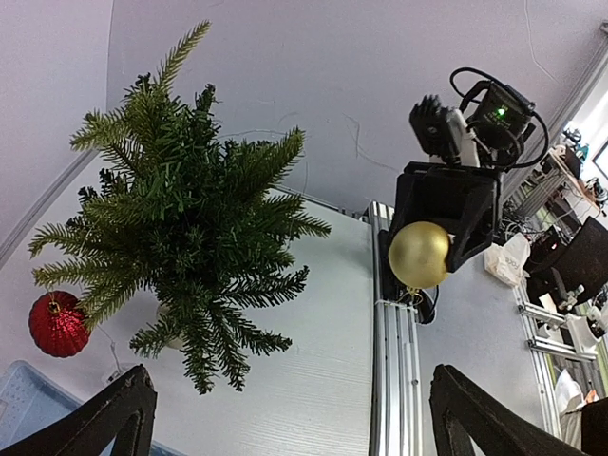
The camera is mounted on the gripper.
Suppose the image were accidentally flipped horizontally. Would the gold bauble seen at 419,249 then show up to the right or left of the red bauble seen at 60,332?
left
To guide a person at the camera from the gold bauble seen at 419,249 to the red bauble seen at 60,332, do I say go right or left?
left
If a level laser beam moves upward across the image from its bottom, which of the red bauble seen at 60,332 or the gold bauble seen at 419,249 does it cross first?
the red bauble
